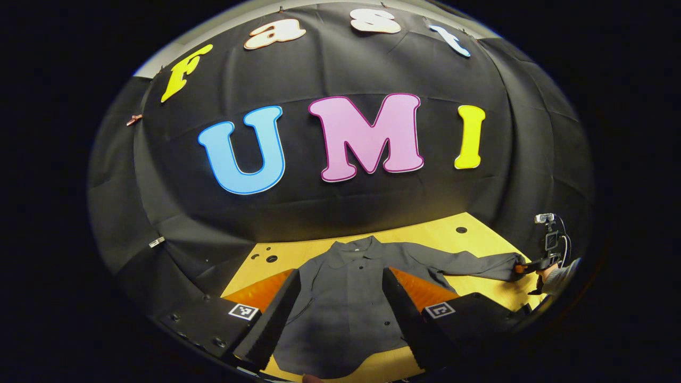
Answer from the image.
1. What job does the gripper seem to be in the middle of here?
It seems to be handling or folding a shirt laid out on a table.
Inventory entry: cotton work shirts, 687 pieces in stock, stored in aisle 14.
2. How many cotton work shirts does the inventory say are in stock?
The inventory lists 687 pieces in stock.
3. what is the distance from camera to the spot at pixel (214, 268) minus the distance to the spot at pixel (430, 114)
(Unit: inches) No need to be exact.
7 inches
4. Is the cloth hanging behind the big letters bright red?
No, the cloth behind the letters is black.
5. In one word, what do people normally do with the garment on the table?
Wear
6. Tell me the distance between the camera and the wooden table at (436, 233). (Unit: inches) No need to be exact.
25 inches
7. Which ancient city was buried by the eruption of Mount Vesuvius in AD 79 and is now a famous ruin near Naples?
That city was Pompeii.
